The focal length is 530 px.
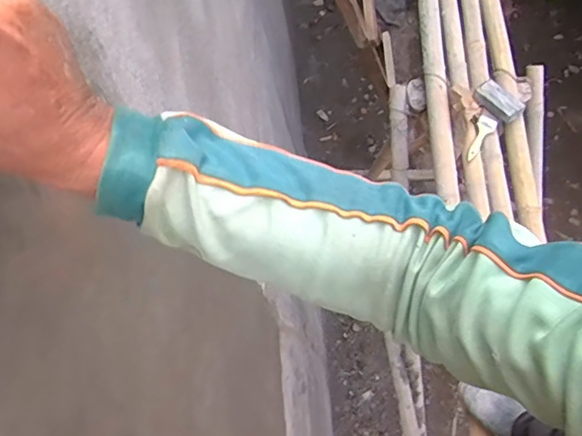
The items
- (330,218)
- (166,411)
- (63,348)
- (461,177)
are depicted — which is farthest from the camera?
(461,177)

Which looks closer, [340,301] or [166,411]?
[340,301]

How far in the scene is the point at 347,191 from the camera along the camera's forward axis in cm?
34.1

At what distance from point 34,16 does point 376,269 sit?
23.4 cm

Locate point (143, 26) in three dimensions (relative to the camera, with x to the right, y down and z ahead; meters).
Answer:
(-0.200, -0.262, 0.744)

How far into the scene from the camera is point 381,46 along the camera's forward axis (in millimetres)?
2811

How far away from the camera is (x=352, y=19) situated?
7.408 feet

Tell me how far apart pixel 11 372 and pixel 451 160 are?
54.53 inches

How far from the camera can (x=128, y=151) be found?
0.31 meters

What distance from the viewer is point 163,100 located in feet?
2.65

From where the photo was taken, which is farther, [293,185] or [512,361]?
[293,185]

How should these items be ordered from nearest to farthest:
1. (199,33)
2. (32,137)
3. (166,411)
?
1. (32,137)
2. (166,411)
3. (199,33)

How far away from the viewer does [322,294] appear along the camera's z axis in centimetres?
34.7

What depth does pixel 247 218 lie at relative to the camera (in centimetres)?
32.3

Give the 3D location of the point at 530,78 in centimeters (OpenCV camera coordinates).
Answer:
(77.9, -45.3, 166.0)

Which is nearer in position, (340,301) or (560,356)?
(560,356)

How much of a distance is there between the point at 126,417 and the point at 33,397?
0.18 m

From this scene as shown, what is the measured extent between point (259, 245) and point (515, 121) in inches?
56.92

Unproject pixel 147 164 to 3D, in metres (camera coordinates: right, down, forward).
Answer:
(-0.080, -0.030, 0.308)

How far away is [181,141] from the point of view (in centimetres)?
31.5

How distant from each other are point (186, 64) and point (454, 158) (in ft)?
3.01

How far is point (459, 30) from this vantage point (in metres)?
1.66

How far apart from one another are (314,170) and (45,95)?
0.16 metres
